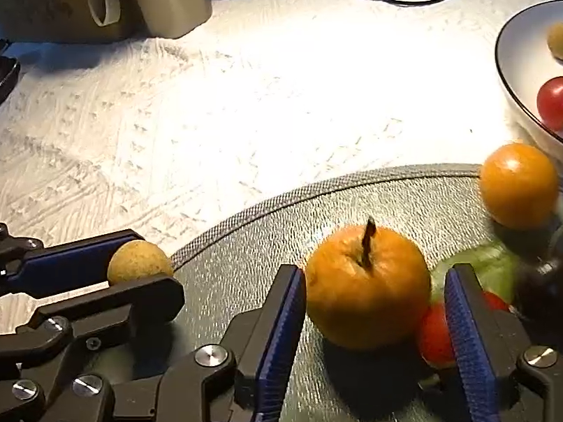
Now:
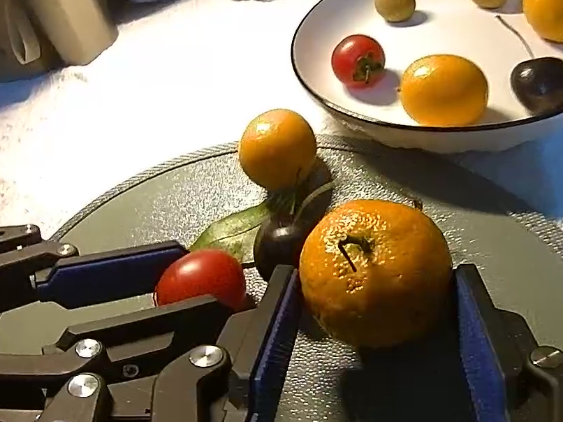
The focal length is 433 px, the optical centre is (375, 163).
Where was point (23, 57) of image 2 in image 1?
[101, 18]
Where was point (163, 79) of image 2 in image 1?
[298, 74]
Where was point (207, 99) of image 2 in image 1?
[370, 107]
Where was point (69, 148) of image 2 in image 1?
[178, 137]
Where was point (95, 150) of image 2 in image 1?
[221, 145]
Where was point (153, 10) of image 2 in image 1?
out of view
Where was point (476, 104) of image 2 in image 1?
out of view
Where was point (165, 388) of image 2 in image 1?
on the gripper
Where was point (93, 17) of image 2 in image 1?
out of view
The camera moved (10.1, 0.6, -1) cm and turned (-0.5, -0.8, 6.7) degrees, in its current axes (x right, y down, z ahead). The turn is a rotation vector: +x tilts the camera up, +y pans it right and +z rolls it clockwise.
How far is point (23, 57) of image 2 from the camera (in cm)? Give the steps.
Same point in image 1: (101, 18)
Lens distortion: too large to triangulate
Depth: about 30.2 cm
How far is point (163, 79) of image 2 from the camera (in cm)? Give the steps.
Same point in image 1: (298, 74)
Lens distortion: too large to triangulate
Depth: about 28.2 cm
